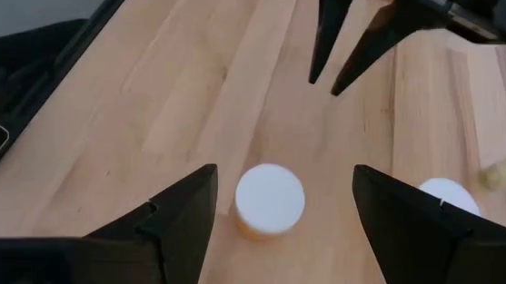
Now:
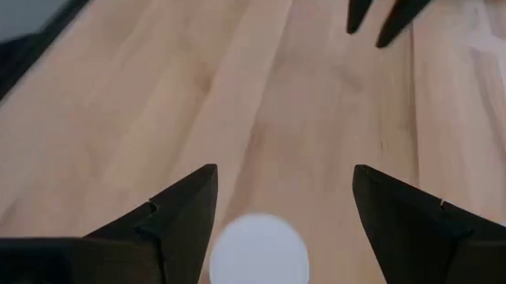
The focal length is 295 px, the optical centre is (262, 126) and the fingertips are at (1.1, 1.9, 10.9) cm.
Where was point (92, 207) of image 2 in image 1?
[136, 172]
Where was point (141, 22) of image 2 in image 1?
[167, 19]
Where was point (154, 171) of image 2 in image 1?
[185, 144]
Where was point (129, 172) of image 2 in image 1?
[164, 144]
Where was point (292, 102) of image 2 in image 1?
[292, 92]
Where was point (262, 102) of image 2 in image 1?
[268, 92]
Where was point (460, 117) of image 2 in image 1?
[430, 105]
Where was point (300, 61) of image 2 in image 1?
[300, 57]
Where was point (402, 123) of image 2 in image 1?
[382, 108]
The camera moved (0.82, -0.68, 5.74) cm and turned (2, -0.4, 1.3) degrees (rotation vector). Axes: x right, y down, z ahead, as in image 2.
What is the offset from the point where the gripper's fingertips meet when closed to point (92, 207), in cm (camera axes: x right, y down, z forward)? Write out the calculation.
Match in image 1: (136, 172)
Lens distortion: small
With the camera's turn undone = (136, 172) rotated by (-2, 0.4, -1.3) degrees = (139, 185)
Shift in x = 139 - 92 = 47 px
Pixels from centre = 139 - 262 = -123 px
Depth = (focal length * move right - pixels from centre * move ahead) / shift = (295 * 0.82 - (-123) * 5.74) / 47 = (241.9 - (-706.02)) / 47 = 947.92 / 47 = 20.2 cm
Right of the camera ≈ -11.8 cm
Down from the camera ≈ 5.6 cm
Offset = (right, down, depth) - fingertips = (-11.8, 5.6, 20.2) - (1.1, 1.9, 10.9) = (-12.9, 3.7, 9.3) cm
If I closed now, would that point be between the fingertips? no
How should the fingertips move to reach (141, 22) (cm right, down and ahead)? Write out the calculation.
Match in image 1: (167, 19)
Lens distortion: small
With the camera's turn undone = (167, 19) rotated by (-2, 0.4, -1.3) degrees = (168, 33)
Shift in x = 168 - 141 = 27 px
Pixels from centre = 168 - 262 = -94 px
Depth = (focal length * move right - pixels from centre * move ahead) / shift = (295 * 0.82 - (-94) * 5.74) / 27 = (241.9 - (-539.56)) / 27 = 781.46 / 27 = 28.9 cm
Right of the camera = (x - centre x) * depth / focal length = (141 - 262) * 28.9 / 295 = -11.9 cm
Down from the camera = (y - centre y) * depth / focal length = (22 - 126) * 28.9 / 295 = -10.2 cm
Offset = (right, down, depth) - fingertips = (-11.9, -10.2, 28.9) - (1.1, 1.9, 10.9) = (-13.0, -12.1, 18.0) cm
If I closed now, would that point be between the fingertips? no
